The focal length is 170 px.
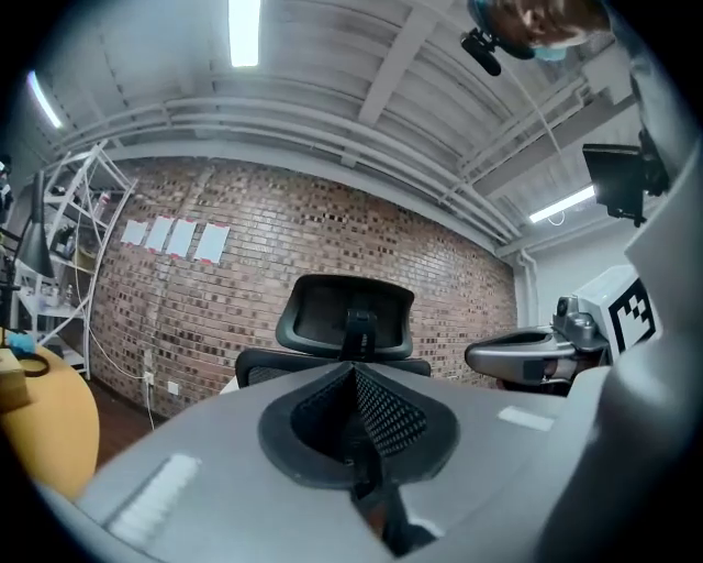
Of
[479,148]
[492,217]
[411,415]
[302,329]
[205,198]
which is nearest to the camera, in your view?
[411,415]

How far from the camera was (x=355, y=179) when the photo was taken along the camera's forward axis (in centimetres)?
156.8

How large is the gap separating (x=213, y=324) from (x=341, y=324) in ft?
3.69

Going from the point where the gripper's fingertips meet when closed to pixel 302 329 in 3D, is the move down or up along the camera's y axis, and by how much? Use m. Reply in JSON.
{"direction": "down", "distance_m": 0.051}

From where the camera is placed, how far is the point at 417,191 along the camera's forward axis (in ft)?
5.82

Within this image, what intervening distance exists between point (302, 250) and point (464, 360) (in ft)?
6.92

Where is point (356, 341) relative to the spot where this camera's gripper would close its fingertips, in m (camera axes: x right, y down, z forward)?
(0.002, 0.057, 0.188)

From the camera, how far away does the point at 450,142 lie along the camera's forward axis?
1.30 meters

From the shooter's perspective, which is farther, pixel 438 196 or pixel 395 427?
pixel 438 196

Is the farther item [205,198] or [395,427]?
[205,198]

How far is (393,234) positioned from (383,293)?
53.55 inches

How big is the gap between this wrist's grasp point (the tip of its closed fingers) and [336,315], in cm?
24.7

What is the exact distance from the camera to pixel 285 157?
4.426 feet

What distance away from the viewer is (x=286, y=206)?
1.27 meters

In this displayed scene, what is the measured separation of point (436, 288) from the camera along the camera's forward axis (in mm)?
1649

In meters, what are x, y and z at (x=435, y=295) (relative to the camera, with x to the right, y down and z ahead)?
(0.884, 0.134, 1.626)

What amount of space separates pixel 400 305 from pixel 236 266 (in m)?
1.18

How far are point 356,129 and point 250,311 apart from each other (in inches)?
64.29

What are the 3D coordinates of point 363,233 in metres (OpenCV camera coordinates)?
(0.107, -0.445, 1.469)

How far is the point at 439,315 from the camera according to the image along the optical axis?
5.255 ft

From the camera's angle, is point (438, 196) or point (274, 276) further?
point (438, 196)

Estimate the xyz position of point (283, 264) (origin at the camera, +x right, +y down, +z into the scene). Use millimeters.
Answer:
(-505, -136, 1188)

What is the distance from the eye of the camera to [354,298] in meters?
0.35

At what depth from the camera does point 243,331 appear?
3.306ft

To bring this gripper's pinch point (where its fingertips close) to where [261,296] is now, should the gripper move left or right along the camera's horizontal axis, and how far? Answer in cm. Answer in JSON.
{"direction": "left", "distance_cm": 64.3}

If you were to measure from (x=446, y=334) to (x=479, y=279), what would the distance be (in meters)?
1.04

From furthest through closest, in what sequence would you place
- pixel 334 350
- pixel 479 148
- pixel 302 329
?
pixel 479 148 > pixel 302 329 > pixel 334 350
